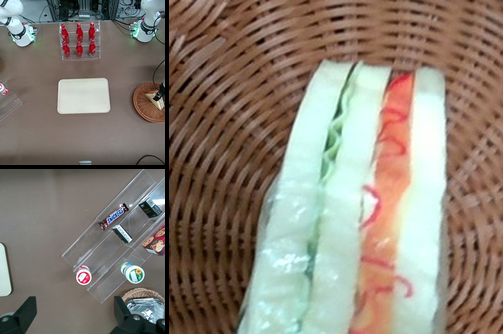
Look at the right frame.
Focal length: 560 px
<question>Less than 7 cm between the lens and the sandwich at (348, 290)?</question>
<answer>no</answer>
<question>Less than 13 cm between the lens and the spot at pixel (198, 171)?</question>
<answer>no</answer>
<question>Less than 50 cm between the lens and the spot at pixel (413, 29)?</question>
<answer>yes</answer>
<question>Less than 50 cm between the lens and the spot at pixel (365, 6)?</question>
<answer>yes</answer>
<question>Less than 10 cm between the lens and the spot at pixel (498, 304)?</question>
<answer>no</answer>
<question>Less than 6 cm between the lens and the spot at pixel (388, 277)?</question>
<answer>no</answer>
